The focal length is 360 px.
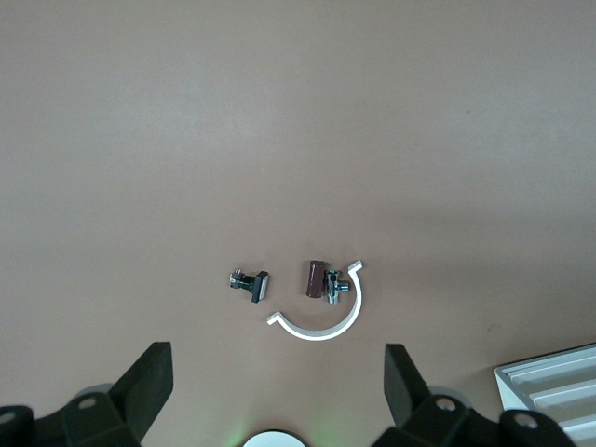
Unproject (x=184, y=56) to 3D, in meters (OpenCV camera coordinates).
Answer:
(-0.191, -0.282, 0.591)

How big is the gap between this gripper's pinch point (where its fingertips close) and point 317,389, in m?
0.585

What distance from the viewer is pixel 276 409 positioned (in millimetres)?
704

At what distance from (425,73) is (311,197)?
0.894 feet

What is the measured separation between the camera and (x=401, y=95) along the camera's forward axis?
0.586m

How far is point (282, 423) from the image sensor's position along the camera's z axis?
0.709 m

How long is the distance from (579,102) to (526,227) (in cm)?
21.3

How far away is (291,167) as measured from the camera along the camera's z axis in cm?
61.6

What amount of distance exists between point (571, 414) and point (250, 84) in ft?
2.359

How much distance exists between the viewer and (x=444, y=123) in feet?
1.937

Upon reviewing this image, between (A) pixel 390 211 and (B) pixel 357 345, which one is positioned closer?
(A) pixel 390 211

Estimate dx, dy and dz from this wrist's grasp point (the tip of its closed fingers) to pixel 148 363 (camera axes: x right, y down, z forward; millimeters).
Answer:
(-45, -13, -35)

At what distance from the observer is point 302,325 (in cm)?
66.9

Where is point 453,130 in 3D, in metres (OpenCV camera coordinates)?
(0.251, -0.159, 0.592)

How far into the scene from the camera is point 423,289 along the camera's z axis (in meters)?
0.644

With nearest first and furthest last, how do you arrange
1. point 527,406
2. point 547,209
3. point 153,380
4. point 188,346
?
point 153,380 < point 527,406 < point 547,209 < point 188,346

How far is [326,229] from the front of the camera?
2.077ft

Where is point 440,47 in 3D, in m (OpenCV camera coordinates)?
(0.223, -0.286, 0.569)

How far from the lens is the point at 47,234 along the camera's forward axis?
660 mm

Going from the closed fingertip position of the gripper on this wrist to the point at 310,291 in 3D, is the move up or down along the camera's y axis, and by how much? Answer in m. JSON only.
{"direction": "down", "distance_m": 0.049}

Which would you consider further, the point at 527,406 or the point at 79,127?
the point at 79,127

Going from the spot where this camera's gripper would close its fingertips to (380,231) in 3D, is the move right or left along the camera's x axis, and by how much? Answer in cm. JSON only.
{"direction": "right", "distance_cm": 14.9}

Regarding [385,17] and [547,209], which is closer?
[385,17]

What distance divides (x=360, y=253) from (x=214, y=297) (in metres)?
0.279

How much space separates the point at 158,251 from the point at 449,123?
0.551 metres

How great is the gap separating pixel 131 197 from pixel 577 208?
30.33 inches

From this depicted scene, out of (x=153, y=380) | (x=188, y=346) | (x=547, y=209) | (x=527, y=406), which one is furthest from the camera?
(x=188, y=346)
